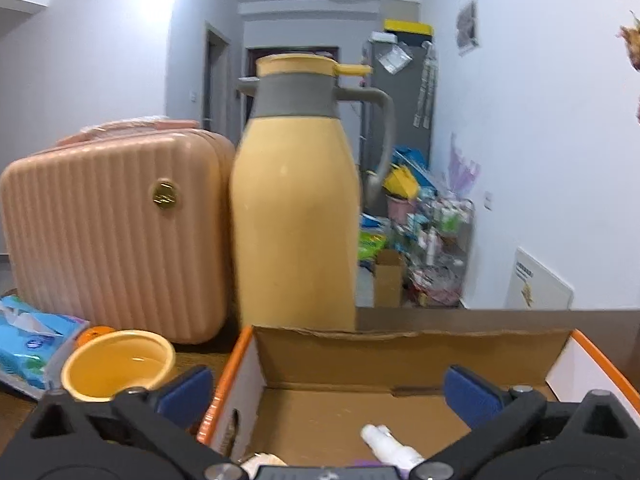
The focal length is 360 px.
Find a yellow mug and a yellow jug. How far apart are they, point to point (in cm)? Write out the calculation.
Yellow mug: at (118, 361), depth ≈ 27.1 cm
Yellow jug: at (295, 188), depth ≈ 32.4 cm
Offset across the image ≈ 21.8 cm
Depth offset = 32.4 - 27.1 = 5.3 cm
Straight-line distance = √(offset across the image² + depth offset²) = √(21.8² + 5.3²) = 22.4 cm
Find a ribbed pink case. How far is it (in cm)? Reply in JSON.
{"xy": [96, 252], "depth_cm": 33.0}
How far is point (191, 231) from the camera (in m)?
0.328
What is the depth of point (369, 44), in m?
2.428
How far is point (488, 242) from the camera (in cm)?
168.6
